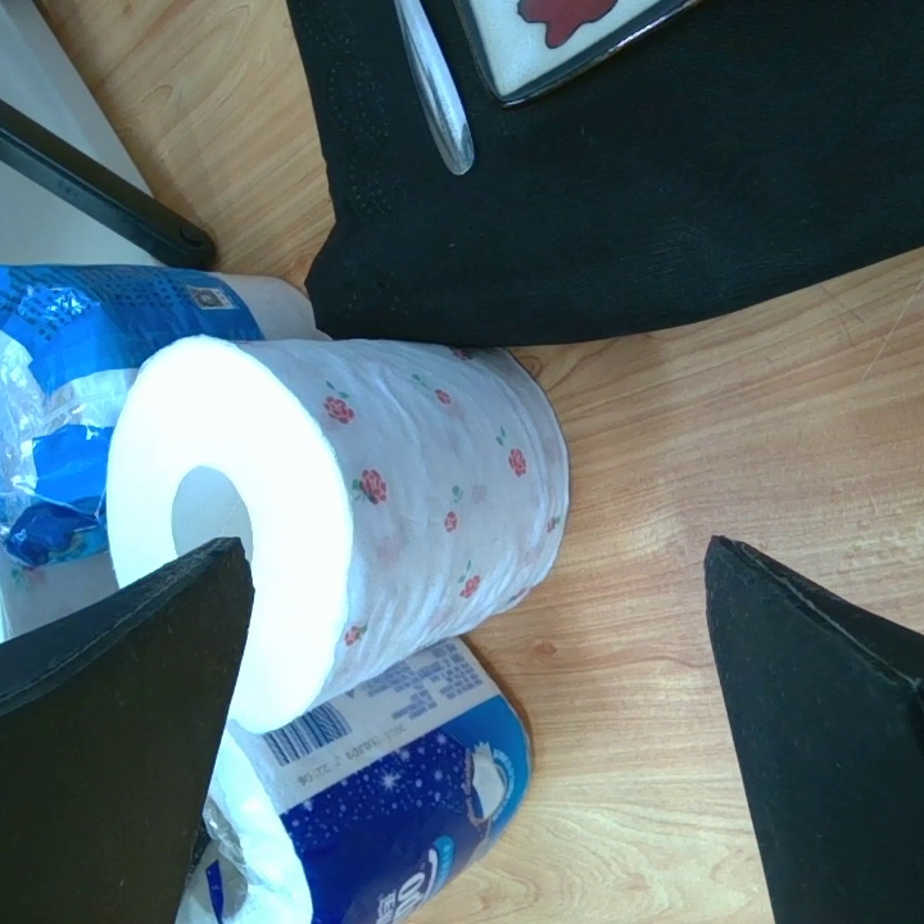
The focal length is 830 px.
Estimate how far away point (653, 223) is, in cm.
24.9
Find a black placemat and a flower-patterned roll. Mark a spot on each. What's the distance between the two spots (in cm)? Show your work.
Black placemat: pixel (810, 132), depth ≈ 22.2 cm
Flower-patterned roll: pixel (365, 453), depth ≈ 21.4 cm
Difference in the image plane ≈ 14.7 cm
Depth difference = 22.2 − 21.4 = 0.8 cm
Straight-line distance = √(difference in the image plane² + depth difference²) = √(14.7² + 0.8²) = 14.7 cm
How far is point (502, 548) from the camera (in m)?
0.26
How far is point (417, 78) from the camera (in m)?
0.30
